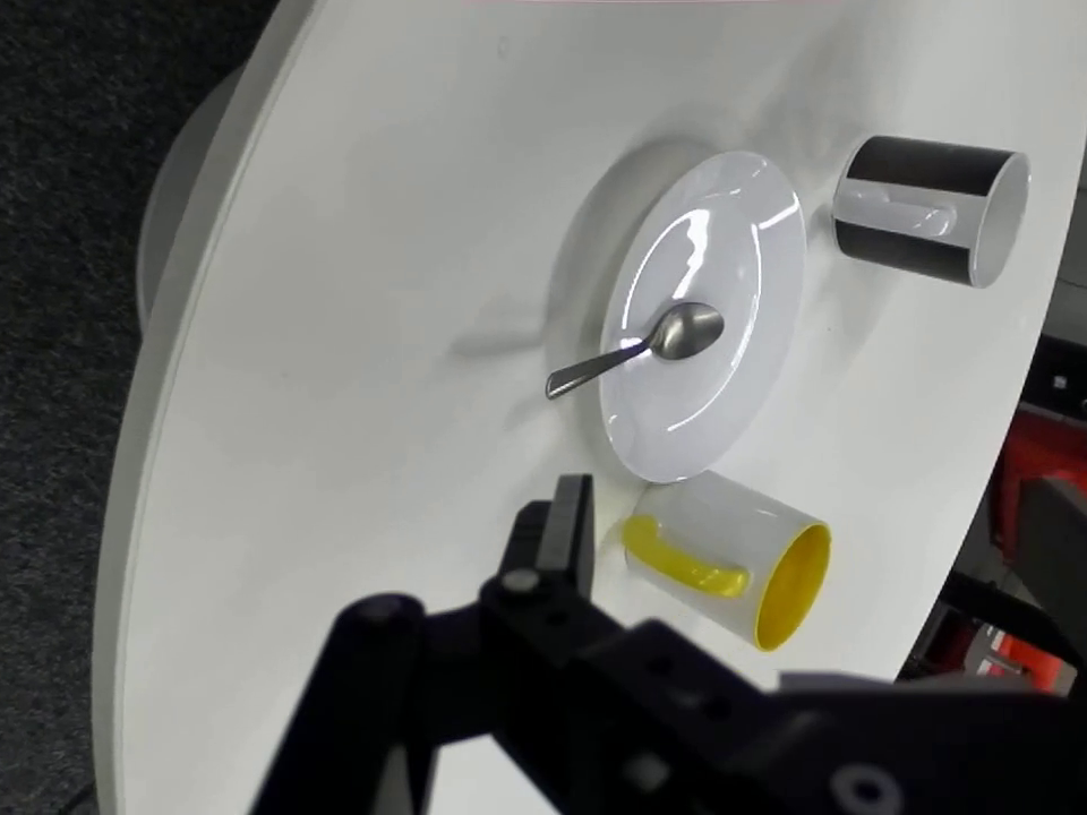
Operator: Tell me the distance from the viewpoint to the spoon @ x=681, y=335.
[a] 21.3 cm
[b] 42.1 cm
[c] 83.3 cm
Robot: [b]
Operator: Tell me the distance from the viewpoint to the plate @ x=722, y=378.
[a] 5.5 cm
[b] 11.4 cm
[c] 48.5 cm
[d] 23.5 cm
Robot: [c]
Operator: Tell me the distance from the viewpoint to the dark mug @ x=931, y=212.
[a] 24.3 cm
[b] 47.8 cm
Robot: [b]
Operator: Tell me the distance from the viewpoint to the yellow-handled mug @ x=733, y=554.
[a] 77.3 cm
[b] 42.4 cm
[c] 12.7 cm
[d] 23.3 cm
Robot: [b]
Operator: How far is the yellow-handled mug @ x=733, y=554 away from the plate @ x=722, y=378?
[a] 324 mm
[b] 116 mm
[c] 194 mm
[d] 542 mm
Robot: [b]
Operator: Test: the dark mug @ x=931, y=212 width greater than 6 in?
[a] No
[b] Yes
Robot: [a]
